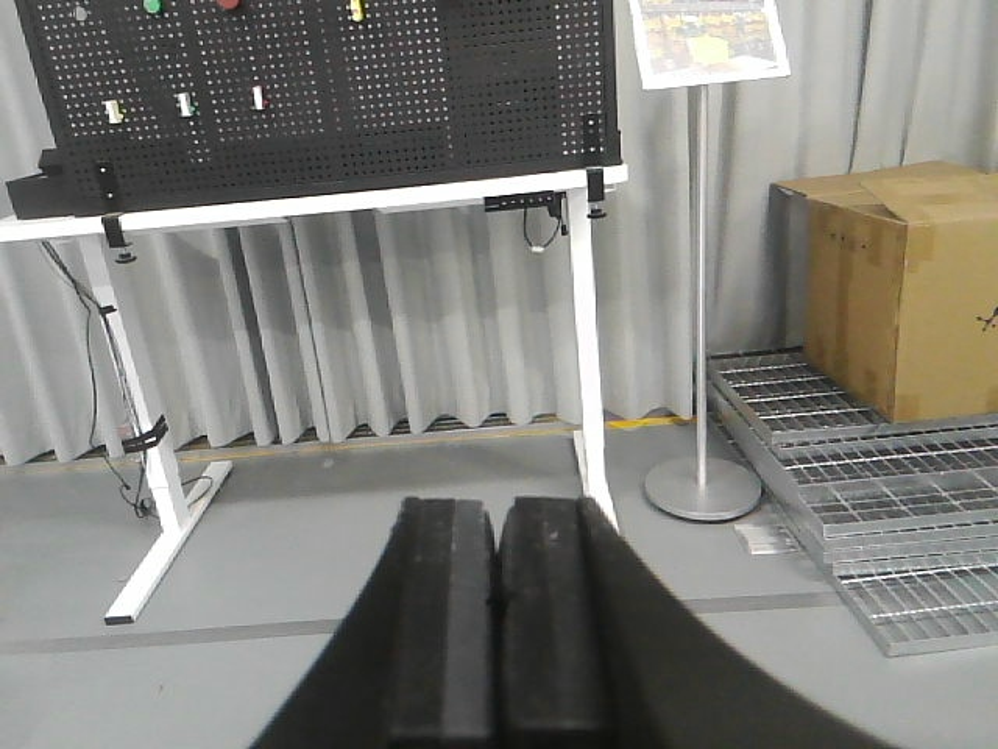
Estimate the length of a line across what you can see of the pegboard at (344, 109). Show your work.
True size: about 98.6 cm
Opposite edges: (46, 109), (616, 109)
Size in the image = 616 - 46 = 570 px
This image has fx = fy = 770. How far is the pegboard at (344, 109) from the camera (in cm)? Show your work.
Depth = focal length * true size / size in the image = 770 * 98.6 / 570 = 133.2 cm
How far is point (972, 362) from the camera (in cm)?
161.1
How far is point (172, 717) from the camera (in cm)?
136.2
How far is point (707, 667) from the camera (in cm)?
7.5
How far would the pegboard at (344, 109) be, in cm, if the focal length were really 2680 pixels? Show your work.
Depth = focal length * true size / size in the image = 2680 * 98.6 / 570 = 463.6 cm
